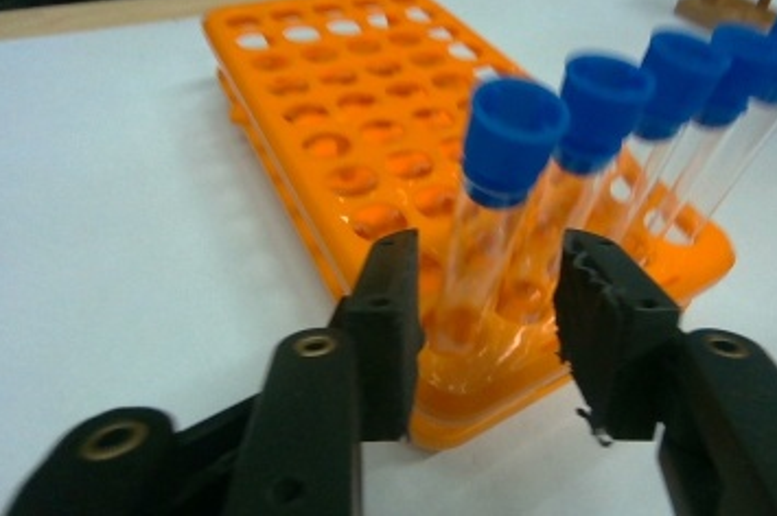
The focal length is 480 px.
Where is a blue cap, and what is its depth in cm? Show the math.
Pixel: (519, 121)
Opposite edges: (471, 196), (535, 85)
Size in pixels = √((535 - 471)² + (196 - 85)²) = 128 px
True size ≈ 2.2 cm
Depth = focal length × true size / size in pixels = 480 × 2.2 / 128 = 8.2 cm
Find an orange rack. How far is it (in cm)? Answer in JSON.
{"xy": [355, 68], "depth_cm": 21.7}
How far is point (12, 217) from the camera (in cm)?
20.1
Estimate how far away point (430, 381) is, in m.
0.119
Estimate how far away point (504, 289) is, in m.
0.130
